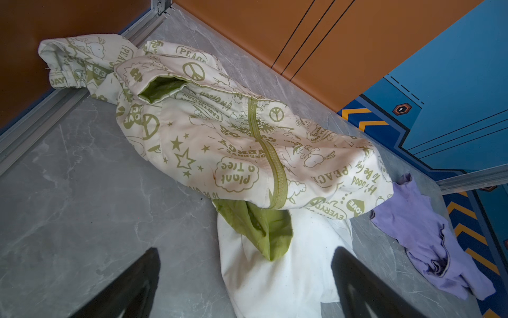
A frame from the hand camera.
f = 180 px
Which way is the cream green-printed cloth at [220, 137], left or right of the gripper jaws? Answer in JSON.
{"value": "left"}

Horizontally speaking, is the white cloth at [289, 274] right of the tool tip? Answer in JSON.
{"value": true}

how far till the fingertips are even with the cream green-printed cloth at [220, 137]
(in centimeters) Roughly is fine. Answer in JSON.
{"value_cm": 14}

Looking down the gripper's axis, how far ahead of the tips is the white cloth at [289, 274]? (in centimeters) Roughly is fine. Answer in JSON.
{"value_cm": 8}

